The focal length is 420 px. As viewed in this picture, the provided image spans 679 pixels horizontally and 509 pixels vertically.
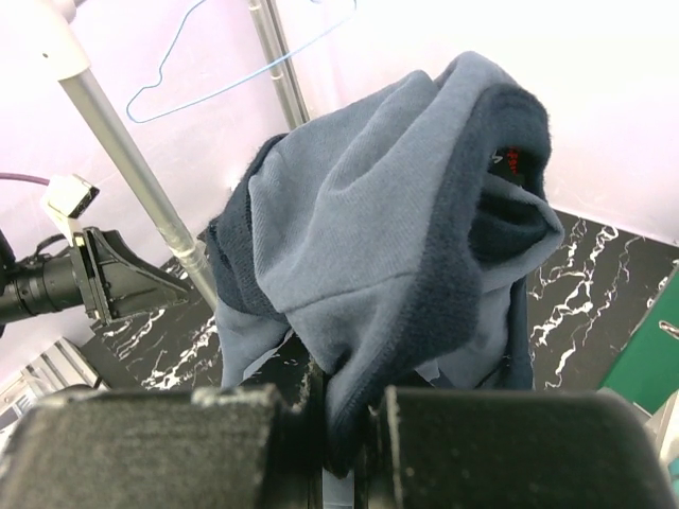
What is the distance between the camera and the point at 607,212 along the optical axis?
72.4cm

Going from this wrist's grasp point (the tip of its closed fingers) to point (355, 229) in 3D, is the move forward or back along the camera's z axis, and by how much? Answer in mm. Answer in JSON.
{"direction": "back", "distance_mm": 67}

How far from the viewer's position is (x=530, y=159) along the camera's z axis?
10.9 cm

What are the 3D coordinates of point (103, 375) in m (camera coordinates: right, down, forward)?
(-0.434, 0.211, 0.743)

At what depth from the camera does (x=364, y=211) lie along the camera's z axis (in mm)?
82

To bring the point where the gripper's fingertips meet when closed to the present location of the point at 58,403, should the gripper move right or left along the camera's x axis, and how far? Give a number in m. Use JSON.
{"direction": "left", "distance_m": 0.021}

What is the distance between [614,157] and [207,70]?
0.76 meters

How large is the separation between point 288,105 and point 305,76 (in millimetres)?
79

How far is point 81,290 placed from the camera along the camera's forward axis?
42.6 centimetres

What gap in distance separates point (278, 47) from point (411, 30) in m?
0.34

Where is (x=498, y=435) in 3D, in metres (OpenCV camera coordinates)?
(0.012, 0.013, 0.031)

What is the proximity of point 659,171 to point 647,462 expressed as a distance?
76.1 cm

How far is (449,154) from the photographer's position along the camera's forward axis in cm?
8.0

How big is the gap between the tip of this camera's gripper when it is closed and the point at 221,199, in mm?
902

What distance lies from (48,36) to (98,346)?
0.70 meters

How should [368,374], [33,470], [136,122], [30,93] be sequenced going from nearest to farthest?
[33,470], [368,374], [30,93], [136,122]

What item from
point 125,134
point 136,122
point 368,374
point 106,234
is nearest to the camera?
point 368,374

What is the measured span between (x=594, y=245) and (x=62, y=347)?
100.6 cm

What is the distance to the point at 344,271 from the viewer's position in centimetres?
8.1

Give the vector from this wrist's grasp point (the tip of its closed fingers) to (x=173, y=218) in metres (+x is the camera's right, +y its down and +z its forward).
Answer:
(-0.138, -0.052, 0.191)

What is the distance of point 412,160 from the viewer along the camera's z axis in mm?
80

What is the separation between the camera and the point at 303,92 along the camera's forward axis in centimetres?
101.7

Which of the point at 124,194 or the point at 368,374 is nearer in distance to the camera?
the point at 368,374

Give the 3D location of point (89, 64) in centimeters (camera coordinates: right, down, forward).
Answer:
(-15.8, -12.1, 25.5)

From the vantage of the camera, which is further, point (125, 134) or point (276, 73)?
point (276, 73)

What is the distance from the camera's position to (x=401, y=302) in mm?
73

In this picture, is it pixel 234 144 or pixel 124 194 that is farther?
pixel 234 144
